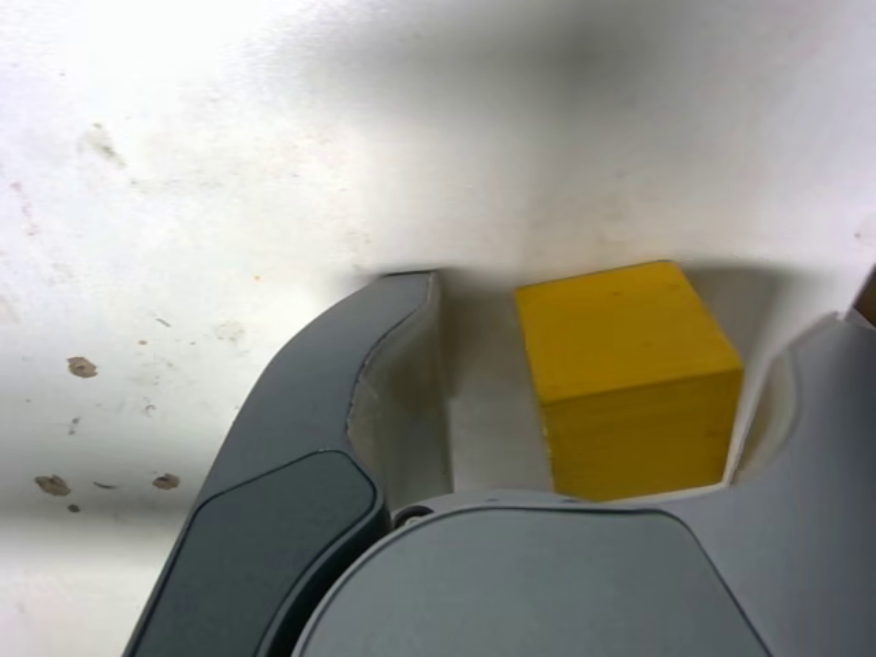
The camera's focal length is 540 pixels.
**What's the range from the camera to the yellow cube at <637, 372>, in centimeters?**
Looks like 10.7 cm.

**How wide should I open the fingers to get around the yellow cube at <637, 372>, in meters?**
Roughly 0.040 m.

